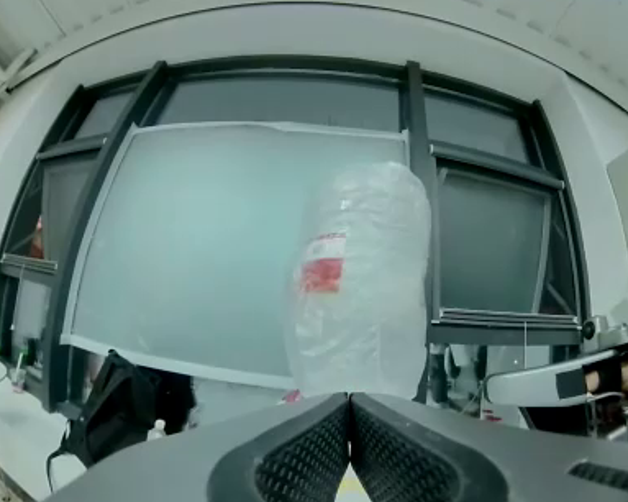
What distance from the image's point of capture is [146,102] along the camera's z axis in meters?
1.50

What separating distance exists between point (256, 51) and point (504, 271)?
2122mm

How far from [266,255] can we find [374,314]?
0.83 meters

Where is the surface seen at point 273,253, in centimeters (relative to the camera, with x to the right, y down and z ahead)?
(-18.6, 1.0, 112.3)

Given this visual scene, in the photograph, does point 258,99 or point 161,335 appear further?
point 258,99

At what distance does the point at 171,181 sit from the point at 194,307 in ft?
2.35

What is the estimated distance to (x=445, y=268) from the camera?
3.660 feet

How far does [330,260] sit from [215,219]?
945 mm

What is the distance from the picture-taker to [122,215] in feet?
4.11

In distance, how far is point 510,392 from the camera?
12.9 centimetres

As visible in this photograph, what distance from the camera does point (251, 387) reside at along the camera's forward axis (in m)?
1.05

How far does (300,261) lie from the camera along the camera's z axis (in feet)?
1.54

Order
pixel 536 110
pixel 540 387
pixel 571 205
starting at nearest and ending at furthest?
pixel 540 387 < pixel 571 205 < pixel 536 110

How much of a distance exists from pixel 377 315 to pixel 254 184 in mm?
1063

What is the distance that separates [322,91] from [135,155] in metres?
1.27

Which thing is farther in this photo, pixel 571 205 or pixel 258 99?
pixel 258 99

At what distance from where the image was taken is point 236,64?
5.159 feet

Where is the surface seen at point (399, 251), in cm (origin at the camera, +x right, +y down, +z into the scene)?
(14.4, 0.0, 40.2)

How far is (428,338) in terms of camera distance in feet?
2.86

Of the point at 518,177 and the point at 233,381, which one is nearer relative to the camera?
the point at 233,381

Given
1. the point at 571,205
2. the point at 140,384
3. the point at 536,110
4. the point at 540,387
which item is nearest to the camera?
the point at 540,387

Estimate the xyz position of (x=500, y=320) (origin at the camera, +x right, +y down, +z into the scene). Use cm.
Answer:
(80.2, 29.2, 86.1)

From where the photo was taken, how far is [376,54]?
1.42 metres
